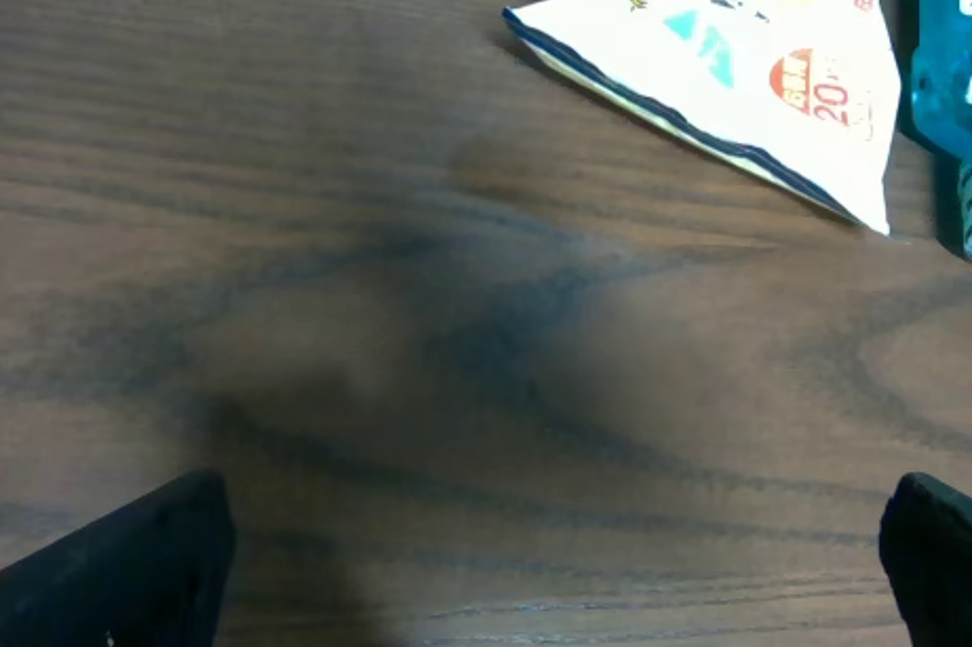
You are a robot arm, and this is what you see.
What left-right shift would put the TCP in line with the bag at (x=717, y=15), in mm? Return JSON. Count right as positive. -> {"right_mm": 51}
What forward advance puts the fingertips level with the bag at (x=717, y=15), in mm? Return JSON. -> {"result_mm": 152}
